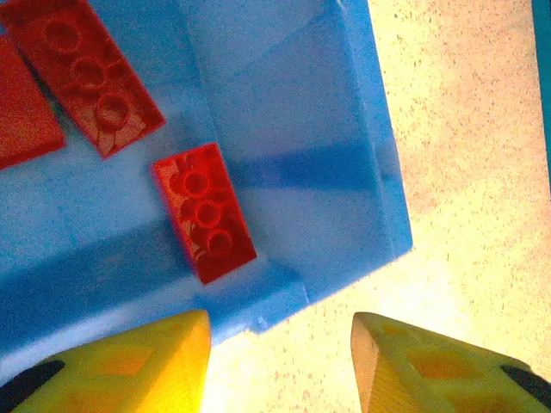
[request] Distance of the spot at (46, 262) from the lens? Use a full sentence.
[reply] In this image, the depth of the spot at (46, 262) is roughly 152 mm.
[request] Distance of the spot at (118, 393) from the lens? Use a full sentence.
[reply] In this image, the depth of the spot at (118, 393) is roughly 55 mm.
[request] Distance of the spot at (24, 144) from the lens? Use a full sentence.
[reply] In this image, the depth of the spot at (24, 144) is roughly 121 mm.
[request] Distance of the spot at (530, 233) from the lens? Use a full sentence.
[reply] In this image, the depth of the spot at (530, 233) is roughly 376 mm.
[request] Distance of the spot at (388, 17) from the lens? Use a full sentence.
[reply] In this image, the depth of the spot at (388, 17) is roughly 250 mm.
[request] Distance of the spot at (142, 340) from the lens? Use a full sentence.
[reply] In this image, the depth of the spot at (142, 340) is roughly 71 mm.
